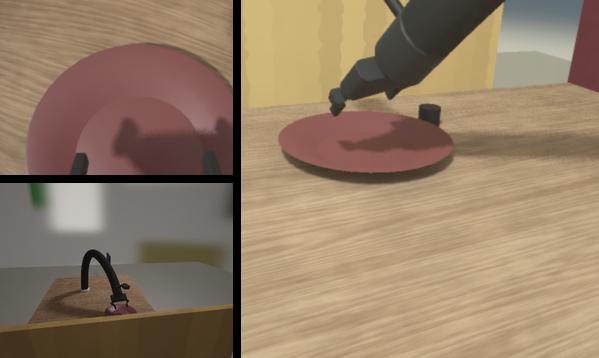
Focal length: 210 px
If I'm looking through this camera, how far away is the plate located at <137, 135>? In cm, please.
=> 20.2
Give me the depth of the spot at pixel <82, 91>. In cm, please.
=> 20.4
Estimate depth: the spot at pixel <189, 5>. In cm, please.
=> 23.0
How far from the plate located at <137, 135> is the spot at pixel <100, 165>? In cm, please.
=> 4.8
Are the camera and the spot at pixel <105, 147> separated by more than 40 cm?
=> nope
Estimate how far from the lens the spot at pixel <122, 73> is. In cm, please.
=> 20.5
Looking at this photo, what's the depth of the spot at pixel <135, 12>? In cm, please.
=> 23.1
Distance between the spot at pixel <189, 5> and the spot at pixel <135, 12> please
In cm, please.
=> 6.5
